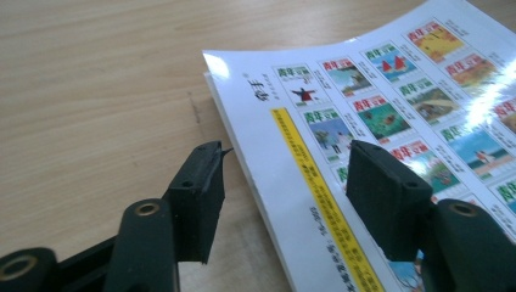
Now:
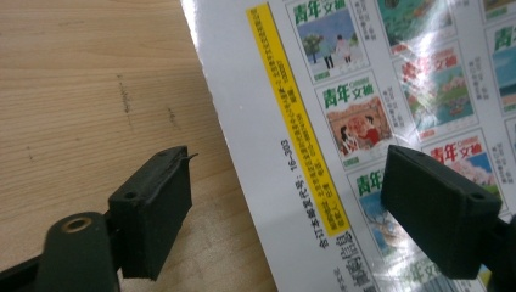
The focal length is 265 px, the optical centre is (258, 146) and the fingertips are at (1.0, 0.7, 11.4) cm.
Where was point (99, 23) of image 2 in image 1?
[169, 51]
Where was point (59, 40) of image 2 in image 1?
[142, 70]
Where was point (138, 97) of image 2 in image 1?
[205, 110]
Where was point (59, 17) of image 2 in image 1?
[140, 51]
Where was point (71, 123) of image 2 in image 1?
[159, 135]
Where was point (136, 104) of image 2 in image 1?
[205, 115]
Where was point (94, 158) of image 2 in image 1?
[178, 162]
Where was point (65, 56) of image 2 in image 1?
[148, 82]
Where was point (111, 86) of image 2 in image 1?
[184, 103]
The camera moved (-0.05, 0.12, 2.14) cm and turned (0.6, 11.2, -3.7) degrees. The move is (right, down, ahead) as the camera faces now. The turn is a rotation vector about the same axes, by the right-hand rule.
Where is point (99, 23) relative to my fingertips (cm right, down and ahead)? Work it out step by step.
Same point in image 1: (169, 51)
Lens distortion: small, but the parallax is too slight for a reliable depth
Depth by eye: about 17.4 cm
Right of the camera: about -10.6 cm
Down from the camera: about -8.1 cm
From the fingertips = (right, down, depth) - fingertips = (-10.6, -8.1, 17.4) - (1.0, 0.7, 11.4) = (-11.6, -8.8, 6.0) cm
Between the fingers? no
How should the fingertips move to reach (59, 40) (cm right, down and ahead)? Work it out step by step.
Same point in image 1: (142, 70)
Lens distortion: small, but the parallax is too slight for a reliable depth
Depth by eye: about 15.7 cm
Right of the camera: about -12.0 cm
Down from the camera: about -6.3 cm
From the fingertips = (right, down, depth) - fingertips = (-12.0, -6.3, 15.7) - (1.0, 0.7, 11.4) = (-13.0, -7.0, 4.3) cm
Between the fingers? no
